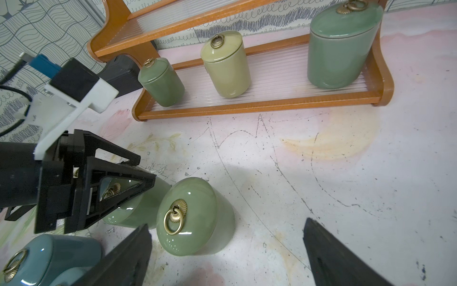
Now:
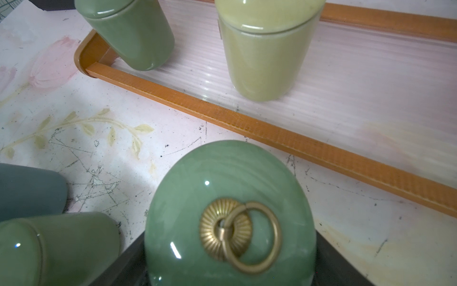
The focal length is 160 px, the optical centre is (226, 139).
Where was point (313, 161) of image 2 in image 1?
[267, 109]
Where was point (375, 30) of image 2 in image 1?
[287, 48]
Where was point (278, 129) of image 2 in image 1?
[246, 103]
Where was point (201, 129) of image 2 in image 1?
[207, 123]
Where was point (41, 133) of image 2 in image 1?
[113, 161]
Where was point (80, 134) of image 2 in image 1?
[137, 152]
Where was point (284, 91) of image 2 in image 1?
[245, 86]
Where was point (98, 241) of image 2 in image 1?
[163, 186]
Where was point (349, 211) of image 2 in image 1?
[296, 128]
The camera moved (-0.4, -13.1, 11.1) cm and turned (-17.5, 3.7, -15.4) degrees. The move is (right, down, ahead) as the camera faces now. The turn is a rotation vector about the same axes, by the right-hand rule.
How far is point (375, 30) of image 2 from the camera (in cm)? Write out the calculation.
In image 1: (287, 48)
Lens distortion: small, but non-square pixels can throw off triangulation
Depth by eye: about 19.5 cm
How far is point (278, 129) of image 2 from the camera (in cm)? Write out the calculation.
In image 1: (246, 103)
Lens distortion: small
With the camera's turn undone = (246, 103) rotated by (17.5, -3.7, 15.4) degrees = (254, 54)
Disparity in y = 54 - 129 = -75 px
Pixels from centre = 54 - 139 = -85 px
Depth = (focal length * move down - pixels from centre * move ahead) / disparity = (160 * (-13.1) - (-85) * 11.1) / (-75) = (-2096 - (-943.5)) / (-75) = -1152.5 / (-75) = 15.4 cm
